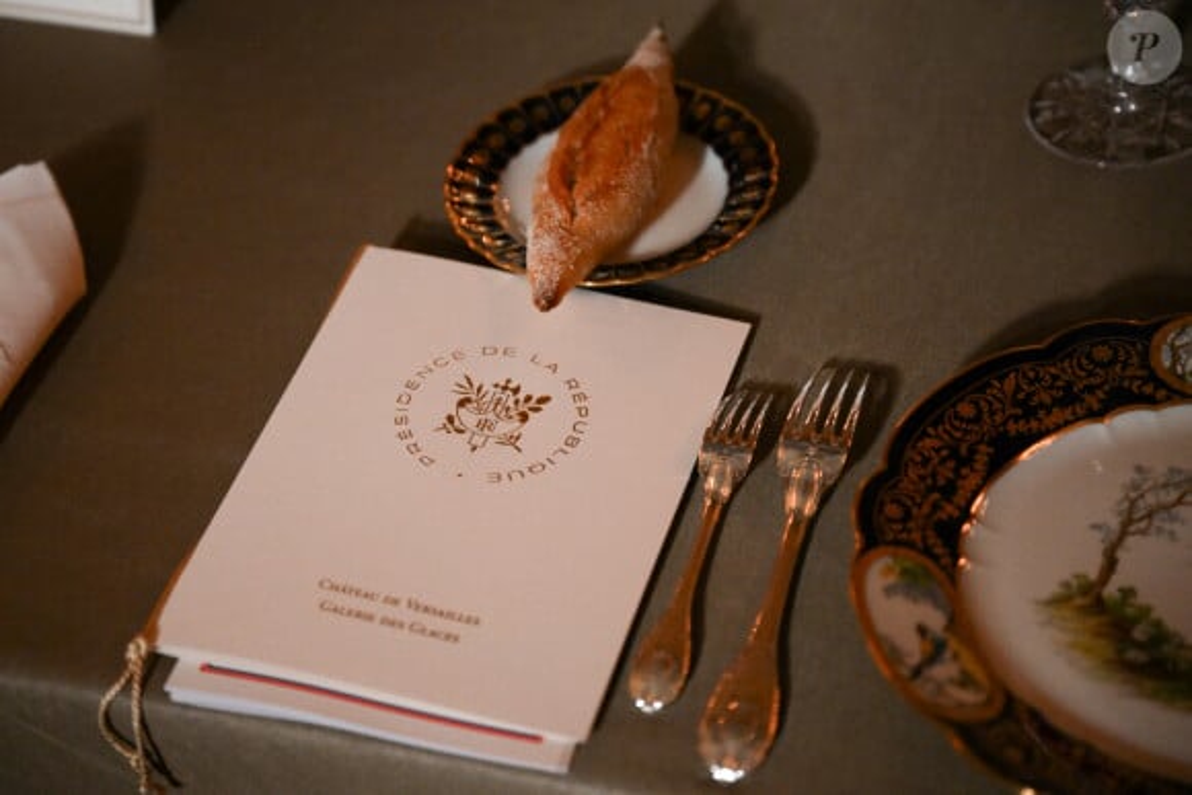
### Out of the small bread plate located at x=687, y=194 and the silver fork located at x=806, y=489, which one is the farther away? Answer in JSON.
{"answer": "small bread plate"}

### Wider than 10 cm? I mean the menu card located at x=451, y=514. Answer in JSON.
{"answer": true}

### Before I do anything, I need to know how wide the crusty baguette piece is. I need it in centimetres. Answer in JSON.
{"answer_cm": 4.9}

